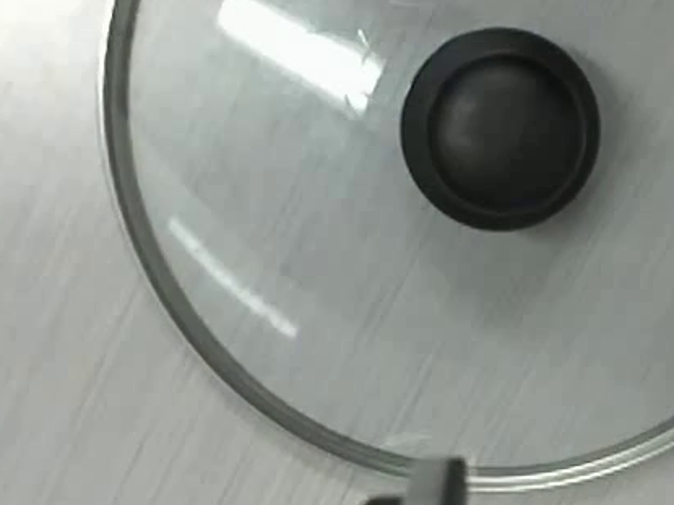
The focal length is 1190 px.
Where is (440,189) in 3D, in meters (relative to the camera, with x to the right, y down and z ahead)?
(0.031, -0.019, 0.354)

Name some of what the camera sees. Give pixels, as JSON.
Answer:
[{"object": "round clear glass lid", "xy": [660, 174]}]

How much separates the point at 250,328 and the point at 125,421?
0.053m

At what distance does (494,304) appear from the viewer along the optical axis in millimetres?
405

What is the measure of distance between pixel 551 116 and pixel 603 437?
4.97 inches

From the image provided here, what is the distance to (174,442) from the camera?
42.1 centimetres

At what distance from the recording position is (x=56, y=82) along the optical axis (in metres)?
0.404

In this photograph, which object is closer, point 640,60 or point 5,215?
point 640,60

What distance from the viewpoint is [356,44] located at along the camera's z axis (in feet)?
1.294

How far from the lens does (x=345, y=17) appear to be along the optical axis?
0.393 meters

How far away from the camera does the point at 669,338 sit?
1.314ft

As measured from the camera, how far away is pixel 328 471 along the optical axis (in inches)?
16.52

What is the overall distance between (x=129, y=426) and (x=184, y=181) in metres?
0.086

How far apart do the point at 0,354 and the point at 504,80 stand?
0.635ft

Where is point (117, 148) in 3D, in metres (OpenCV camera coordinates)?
(-0.068, -0.032, 0.405)

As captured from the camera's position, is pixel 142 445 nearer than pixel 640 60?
No

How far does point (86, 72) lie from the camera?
1.322 feet
